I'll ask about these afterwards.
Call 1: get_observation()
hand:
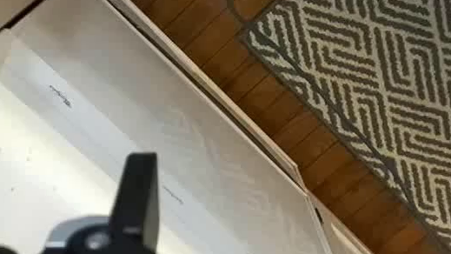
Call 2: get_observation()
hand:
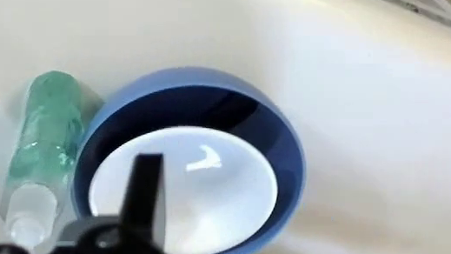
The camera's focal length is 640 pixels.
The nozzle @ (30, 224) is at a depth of 37 cm.
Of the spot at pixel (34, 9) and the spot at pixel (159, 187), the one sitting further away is the spot at pixel (34, 9).
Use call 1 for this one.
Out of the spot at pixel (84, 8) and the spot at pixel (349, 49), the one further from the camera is the spot at pixel (349, 49).
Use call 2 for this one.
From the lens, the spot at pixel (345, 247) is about 62 cm away.
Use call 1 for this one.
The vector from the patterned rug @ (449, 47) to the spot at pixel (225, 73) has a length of 49 cm.
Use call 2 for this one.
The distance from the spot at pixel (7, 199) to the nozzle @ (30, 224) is 3 cm.
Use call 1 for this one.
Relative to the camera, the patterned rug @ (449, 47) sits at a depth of 140 cm.
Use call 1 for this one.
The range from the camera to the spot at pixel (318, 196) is 153 cm.
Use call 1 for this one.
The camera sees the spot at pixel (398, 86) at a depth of 143 cm.
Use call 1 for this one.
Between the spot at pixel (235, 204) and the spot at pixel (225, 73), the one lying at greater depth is the spot at pixel (225, 73).
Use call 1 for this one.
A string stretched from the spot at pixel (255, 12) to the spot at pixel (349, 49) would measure 22 cm.
